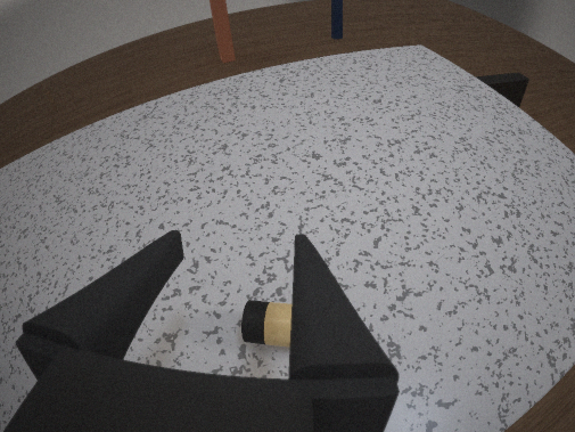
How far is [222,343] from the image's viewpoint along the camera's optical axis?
0.779ft

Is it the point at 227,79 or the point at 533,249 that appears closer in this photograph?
the point at 533,249

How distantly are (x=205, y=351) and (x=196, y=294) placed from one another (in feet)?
0.177

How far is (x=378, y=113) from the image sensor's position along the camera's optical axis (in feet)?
1.395

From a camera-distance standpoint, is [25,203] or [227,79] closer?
[25,203]

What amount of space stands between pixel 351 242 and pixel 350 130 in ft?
0.586

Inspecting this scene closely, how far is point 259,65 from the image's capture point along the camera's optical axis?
2334 mm

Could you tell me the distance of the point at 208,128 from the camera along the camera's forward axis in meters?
0.434

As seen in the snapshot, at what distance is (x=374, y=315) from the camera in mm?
242

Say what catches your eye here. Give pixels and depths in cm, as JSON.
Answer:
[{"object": "battery", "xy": [267, 323], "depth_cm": 21.4}]

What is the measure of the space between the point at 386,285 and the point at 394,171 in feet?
0.480

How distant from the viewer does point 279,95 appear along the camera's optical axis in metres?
0.478

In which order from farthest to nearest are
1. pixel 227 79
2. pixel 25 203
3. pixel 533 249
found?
pixel 227 79, pixel 25 203, pixel 533 249

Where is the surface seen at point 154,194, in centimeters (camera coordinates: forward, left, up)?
(35.6, 16.0, 2.5)

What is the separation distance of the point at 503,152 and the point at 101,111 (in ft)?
8.785

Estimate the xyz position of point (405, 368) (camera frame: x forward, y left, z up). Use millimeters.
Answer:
(210, -88, -117)

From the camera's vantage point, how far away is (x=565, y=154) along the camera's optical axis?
13.65 inches

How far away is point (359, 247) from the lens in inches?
11.21
